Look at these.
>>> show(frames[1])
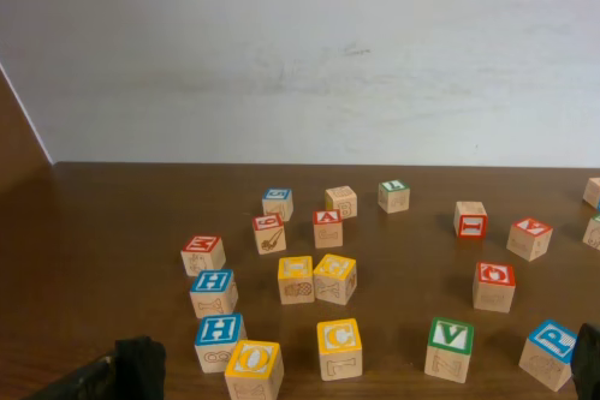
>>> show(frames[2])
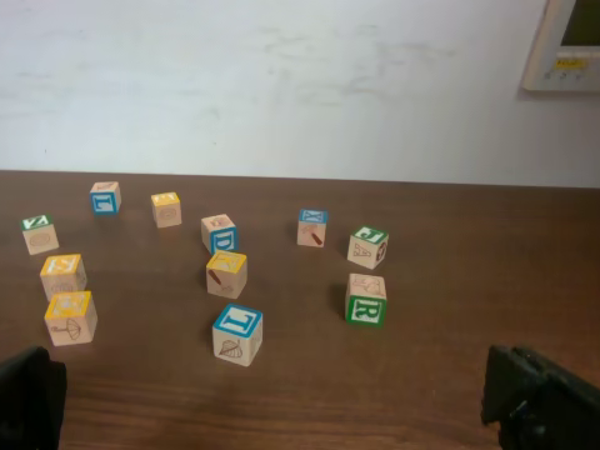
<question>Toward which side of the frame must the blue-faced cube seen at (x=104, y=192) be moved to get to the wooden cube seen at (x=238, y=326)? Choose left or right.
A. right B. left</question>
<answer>A</answer>
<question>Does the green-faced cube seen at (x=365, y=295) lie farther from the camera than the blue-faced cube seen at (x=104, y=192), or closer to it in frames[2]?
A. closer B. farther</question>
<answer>A</answer>
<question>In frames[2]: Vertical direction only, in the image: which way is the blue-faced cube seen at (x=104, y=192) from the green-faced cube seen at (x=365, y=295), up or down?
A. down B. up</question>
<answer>B</answer>
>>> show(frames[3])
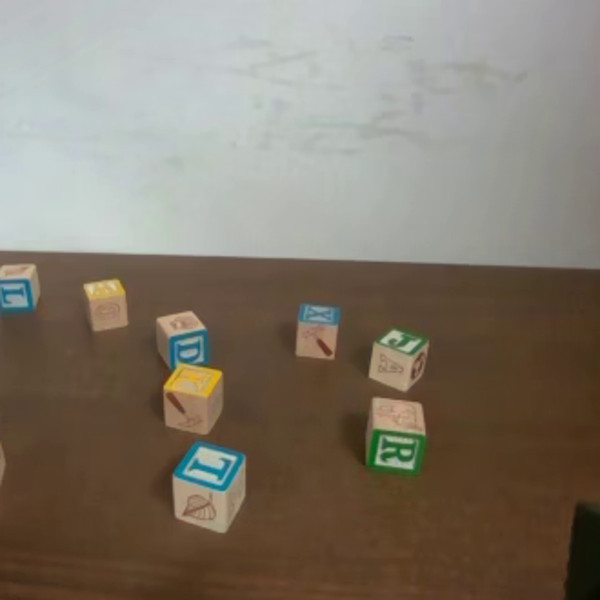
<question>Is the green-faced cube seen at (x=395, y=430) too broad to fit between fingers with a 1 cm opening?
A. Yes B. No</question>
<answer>A</answer>
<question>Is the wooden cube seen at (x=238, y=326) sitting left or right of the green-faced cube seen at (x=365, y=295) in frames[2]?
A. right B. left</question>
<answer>B</answer>
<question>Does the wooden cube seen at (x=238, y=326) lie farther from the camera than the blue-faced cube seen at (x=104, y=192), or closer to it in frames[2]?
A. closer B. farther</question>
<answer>A</answer>
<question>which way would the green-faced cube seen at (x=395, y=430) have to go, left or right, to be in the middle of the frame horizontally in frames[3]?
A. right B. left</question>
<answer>B</answer>
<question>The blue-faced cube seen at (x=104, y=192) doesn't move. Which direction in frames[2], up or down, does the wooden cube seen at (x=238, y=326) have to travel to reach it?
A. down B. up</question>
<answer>B</answer>
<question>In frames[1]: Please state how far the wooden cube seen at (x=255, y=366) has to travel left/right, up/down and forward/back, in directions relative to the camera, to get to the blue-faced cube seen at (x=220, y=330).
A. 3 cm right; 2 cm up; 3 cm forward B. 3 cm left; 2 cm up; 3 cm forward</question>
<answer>B</answer>
